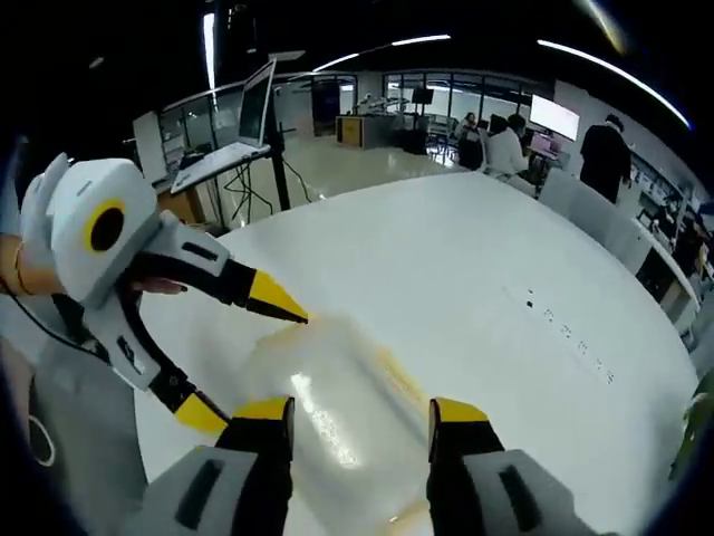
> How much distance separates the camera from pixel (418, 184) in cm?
64.0
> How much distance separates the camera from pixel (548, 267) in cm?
37.0
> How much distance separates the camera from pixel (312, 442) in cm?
18.1
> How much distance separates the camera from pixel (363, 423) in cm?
19.7
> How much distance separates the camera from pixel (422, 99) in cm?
290.7
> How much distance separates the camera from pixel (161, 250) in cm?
11.1
